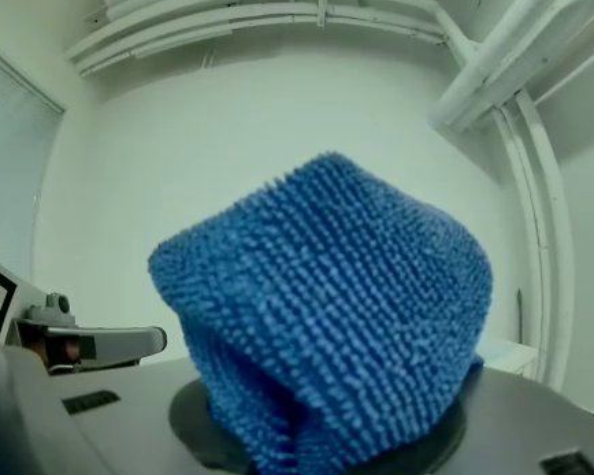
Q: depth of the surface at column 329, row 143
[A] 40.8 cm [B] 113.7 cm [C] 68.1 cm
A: B
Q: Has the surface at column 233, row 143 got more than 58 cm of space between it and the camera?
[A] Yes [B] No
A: A
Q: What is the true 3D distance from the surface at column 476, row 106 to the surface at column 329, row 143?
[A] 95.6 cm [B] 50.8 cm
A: A
